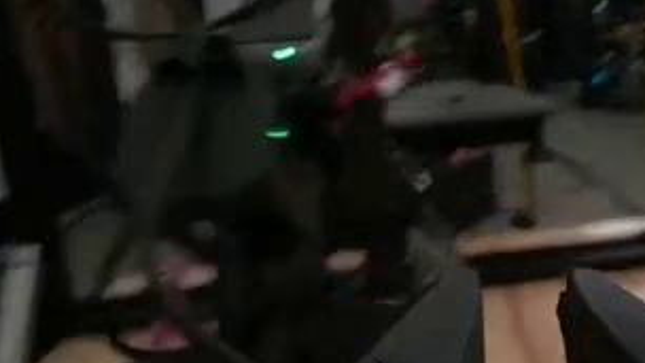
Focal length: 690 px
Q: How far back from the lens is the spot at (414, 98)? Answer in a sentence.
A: The distance between the lens and the spot at (414, 98) is 134.2 centimeters.
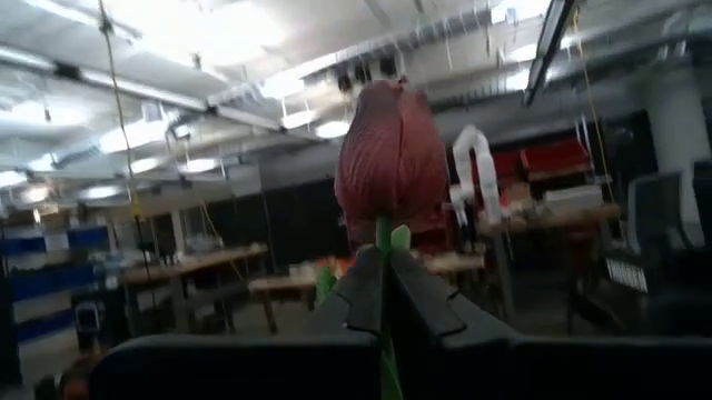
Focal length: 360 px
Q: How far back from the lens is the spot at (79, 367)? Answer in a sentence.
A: The distance between the lens and the spot at (79, 367) is 204.5 centimeters.
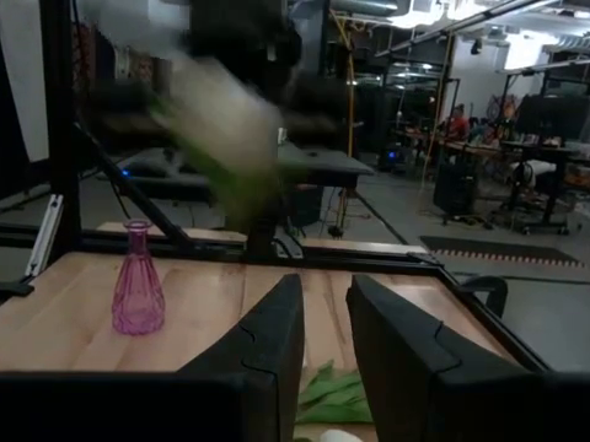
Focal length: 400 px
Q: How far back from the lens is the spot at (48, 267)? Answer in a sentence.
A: The distance between the lens and the spot at (48, 267) is 66.2 centimeters.
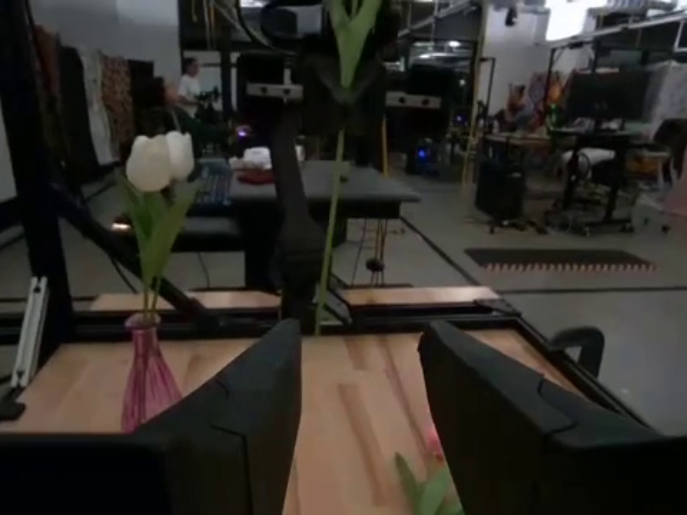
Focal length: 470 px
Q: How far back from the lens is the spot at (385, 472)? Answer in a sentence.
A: The distance between the lens and the spot at (385, 472) is 47.0 centimeters.
